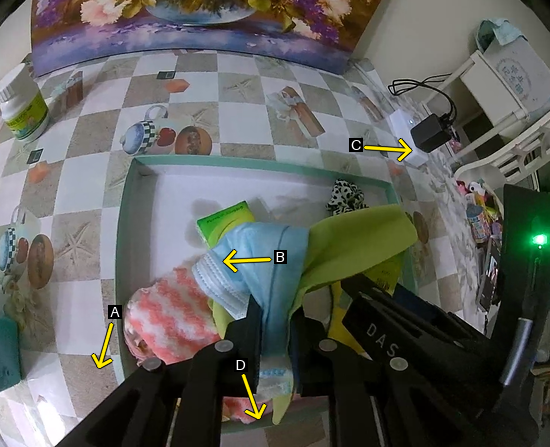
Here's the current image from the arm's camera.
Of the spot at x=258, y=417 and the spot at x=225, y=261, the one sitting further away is the spot at x=258, y=417.
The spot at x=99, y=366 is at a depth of 13 cm.
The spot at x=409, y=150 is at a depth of 35 cm.
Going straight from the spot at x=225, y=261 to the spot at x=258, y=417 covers 14 cm.
